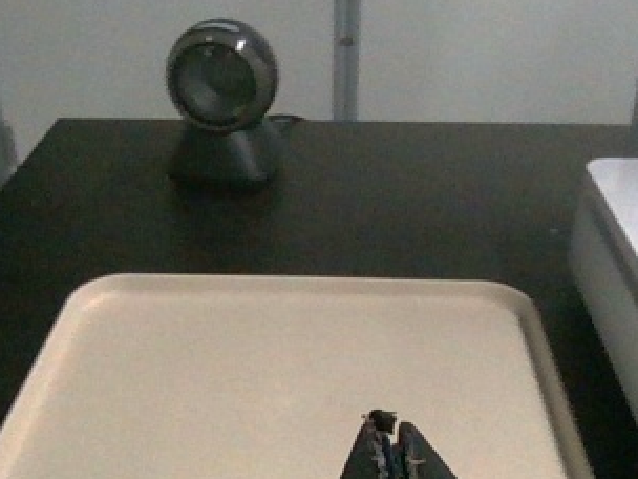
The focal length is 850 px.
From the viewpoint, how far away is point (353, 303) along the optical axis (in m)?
0.56

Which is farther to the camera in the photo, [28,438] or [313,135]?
[313,135]

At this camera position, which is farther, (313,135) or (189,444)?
(313,135)

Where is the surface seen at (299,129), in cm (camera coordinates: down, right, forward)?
(-10.6, -1.9, 81.9)

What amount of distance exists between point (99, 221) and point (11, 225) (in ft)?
0.22

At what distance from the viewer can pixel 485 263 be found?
0.60 metres

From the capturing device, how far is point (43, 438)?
44.2 centimetres

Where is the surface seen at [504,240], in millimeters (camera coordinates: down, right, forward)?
(1, 138, 630)

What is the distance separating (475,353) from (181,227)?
258 mm

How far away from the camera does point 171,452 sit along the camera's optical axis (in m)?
0.44

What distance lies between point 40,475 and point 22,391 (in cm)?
5.6

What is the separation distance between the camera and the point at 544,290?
570 millimetres

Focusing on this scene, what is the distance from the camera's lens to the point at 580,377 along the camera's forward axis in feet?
1.61

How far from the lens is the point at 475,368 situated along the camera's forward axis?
0.49 metres

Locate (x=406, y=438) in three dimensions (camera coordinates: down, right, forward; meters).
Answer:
(0.022, 0.010, 0.093)

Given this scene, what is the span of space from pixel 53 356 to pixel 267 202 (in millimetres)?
243

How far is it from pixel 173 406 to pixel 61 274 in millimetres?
174

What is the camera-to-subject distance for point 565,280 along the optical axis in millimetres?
583

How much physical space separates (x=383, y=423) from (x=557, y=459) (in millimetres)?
359

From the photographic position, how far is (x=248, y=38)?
672 millimetres
